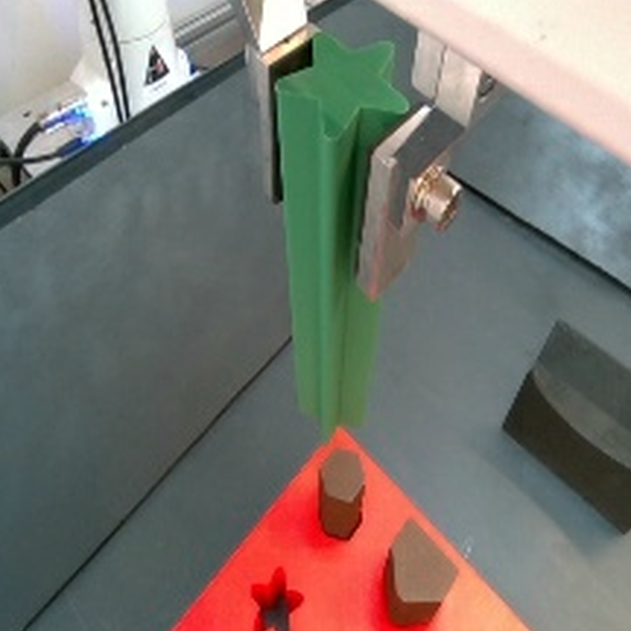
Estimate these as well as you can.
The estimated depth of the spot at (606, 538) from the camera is 16.0 inches.
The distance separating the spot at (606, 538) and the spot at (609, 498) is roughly 1.1 inches.
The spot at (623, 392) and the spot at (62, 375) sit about 20.3 inches from each other.
